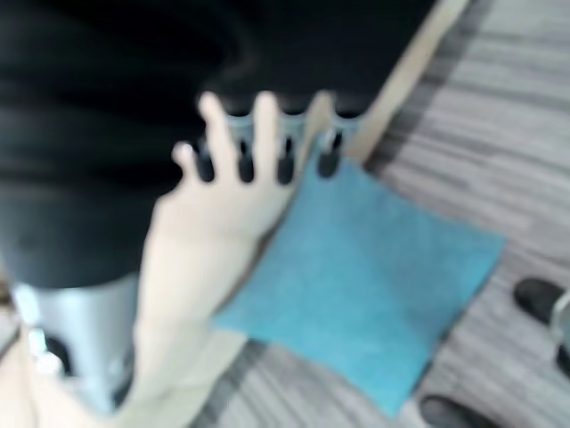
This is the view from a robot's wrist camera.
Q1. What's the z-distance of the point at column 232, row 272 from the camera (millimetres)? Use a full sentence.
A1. The estimated depth of the point at column 232, row 272 from the camera is 484 mm.

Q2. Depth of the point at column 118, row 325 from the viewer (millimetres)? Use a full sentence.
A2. The depth of the point at column 118, row 325 is 110 mm.

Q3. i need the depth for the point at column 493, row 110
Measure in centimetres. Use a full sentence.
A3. The distance between the lens and the point at column 493, row 110 is 59.4 cm.

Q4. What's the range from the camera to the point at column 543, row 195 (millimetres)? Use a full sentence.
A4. The point at column 543, row 195 sits 509 mm from the camera.

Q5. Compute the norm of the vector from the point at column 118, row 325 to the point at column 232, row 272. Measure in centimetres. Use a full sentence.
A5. As the crow flies, the point at column 118, row 325 to the point at column 232, row 272 is 37.5 cm.

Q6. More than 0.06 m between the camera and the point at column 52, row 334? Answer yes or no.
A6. Yes.

